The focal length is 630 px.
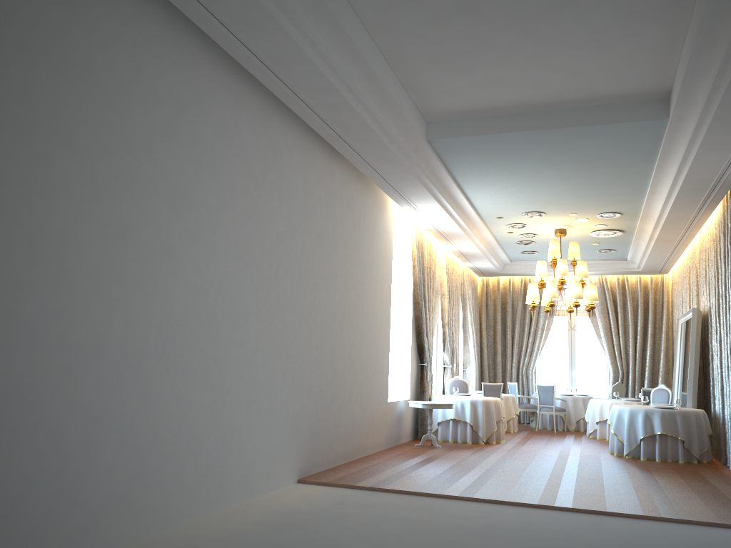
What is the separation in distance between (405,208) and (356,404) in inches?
140

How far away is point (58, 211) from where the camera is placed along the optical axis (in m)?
4.11

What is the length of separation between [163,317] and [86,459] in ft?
4.07

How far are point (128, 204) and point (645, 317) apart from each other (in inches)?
603

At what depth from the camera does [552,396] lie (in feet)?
48.9

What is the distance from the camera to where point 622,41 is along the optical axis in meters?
6.17

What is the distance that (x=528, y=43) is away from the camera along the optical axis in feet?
20.6

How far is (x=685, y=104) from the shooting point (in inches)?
270

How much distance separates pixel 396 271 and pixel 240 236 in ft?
21.2

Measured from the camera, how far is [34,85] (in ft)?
12.9

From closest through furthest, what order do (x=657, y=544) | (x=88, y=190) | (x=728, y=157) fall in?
(x=88, y=190)
(x=657, y=544)
(x=728, y=157)

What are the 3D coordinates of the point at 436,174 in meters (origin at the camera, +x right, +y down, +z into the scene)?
(1.07, -1.51, 9.58)

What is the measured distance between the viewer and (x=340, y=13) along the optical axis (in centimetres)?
549

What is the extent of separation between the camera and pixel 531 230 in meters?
13.3

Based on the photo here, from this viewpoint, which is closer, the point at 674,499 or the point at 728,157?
the point at 674,499

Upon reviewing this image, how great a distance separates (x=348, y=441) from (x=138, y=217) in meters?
5.15

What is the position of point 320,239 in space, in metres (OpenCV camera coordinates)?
(-0.57, -0.44, 8.12)

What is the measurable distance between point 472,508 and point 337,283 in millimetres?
3494

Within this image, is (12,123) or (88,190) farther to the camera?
(88,190)

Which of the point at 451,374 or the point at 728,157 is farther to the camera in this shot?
the point at 451,374

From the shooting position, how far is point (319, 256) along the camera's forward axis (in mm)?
8062

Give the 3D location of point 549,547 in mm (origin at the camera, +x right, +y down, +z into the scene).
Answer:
(1454, 2165, 5007)

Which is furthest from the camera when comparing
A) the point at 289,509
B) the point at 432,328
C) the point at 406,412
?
the point at 432,328
